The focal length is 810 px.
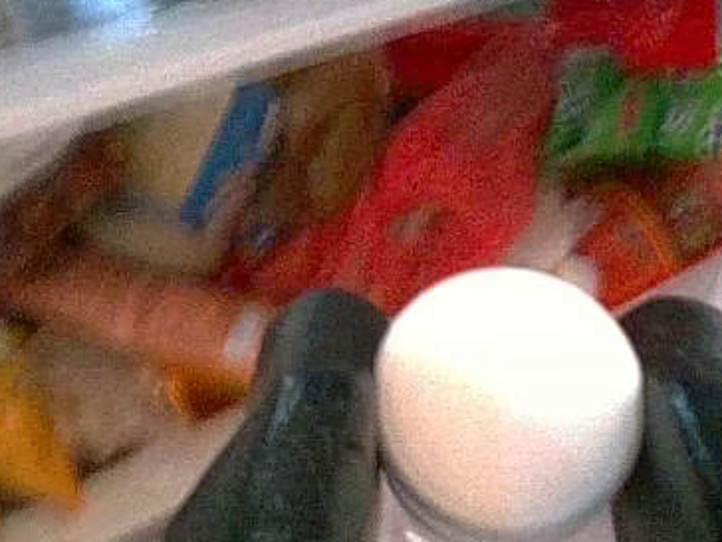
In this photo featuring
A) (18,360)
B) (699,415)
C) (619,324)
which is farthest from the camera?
(18,360)

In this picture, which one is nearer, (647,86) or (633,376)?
(633,376)

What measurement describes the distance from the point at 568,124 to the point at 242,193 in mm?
150

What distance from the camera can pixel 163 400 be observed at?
343 mm

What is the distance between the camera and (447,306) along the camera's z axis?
3.36 inches

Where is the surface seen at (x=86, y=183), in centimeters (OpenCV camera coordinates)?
(-10.8, -3.5, 33.4)

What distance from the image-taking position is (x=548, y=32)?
0.352m

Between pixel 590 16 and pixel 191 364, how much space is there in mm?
229

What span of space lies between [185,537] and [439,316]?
0.111 feet

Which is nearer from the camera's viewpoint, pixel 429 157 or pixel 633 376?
pixel 633 376

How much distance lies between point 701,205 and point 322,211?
0.201m

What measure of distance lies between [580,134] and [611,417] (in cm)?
31.5

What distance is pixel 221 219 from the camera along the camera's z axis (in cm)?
35.9

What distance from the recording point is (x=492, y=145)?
352mm

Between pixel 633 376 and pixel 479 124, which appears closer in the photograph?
pixel 633 376

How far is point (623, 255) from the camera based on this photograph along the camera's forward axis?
0.391 m

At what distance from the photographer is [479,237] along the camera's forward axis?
1.165 ft

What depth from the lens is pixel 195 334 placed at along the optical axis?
343 mm

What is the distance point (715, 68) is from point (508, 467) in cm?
34.6

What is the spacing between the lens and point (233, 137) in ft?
1.133

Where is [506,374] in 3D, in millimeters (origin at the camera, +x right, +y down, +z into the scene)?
(14, 10, 79)

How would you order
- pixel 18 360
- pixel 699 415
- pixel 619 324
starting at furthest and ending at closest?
pixel 18 360 > pixel 619 324 > pixel 699 415

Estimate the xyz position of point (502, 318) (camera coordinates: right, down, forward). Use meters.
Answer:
(0.015, 0.005, 0.083)
